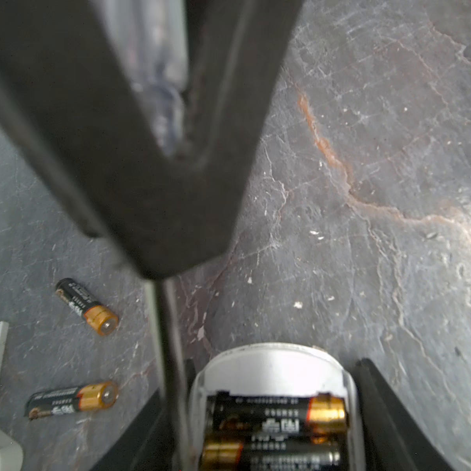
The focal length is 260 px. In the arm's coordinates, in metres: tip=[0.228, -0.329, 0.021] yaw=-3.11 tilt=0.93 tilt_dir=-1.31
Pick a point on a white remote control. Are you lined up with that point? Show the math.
White remote control: pixel (272, 367)
Spot straight below the gripper: (271, 380)
Offset right in the picture ~ 0.002 m
Offset up in the picture ~ 0.004 m
Picture right, in the arm's axes = (cos(yaw), sin(yaw)) = (cos(-3.11), sin(-3.11)) = (-1.000, -0.032)
Picture up, in the arm's axes = (-sin(yaw), cos(yaw)) = (0.032, -1.000)
Move = offset right * picture right + offset up * picture up = 0.002 * (-1.000, -0.032) + 0.004 * (0.032, -1.000) = (-0.002, -0.004) m
Goal = tip + move = (0.228, -0.329) + (-0.002, -0.004) = (0.226, -0.333) m
Length of the move = sqrt((-0.002)**2 + (-0.004)**2) = 0.004 m
Lined up (within 0.02 m)? 0.004 < 0.02, so yes
